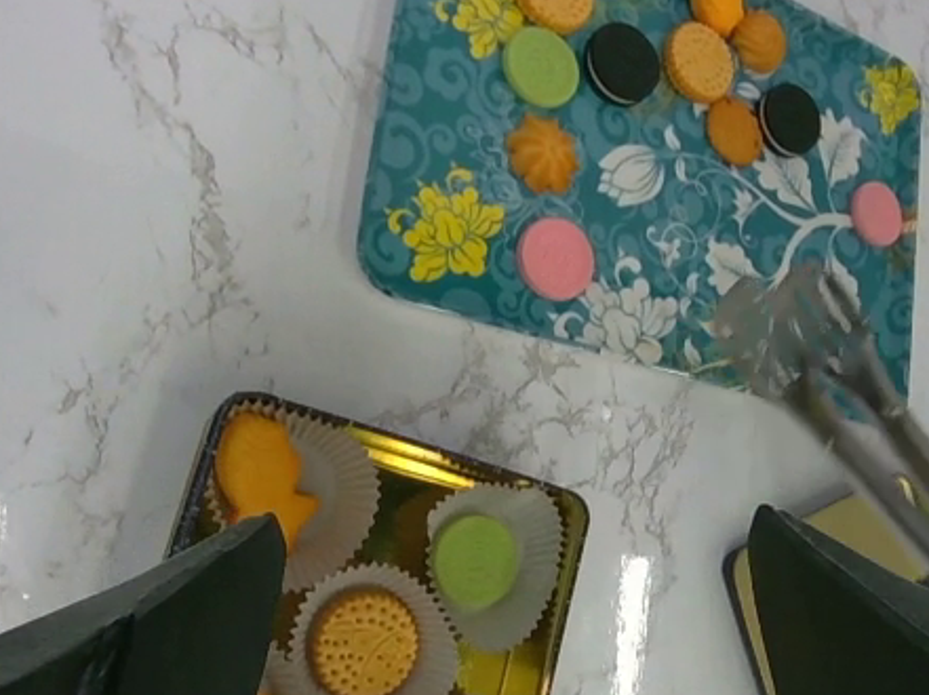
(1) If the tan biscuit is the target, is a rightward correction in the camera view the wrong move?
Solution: Yes.
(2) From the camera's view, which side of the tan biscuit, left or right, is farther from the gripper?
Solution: Left.
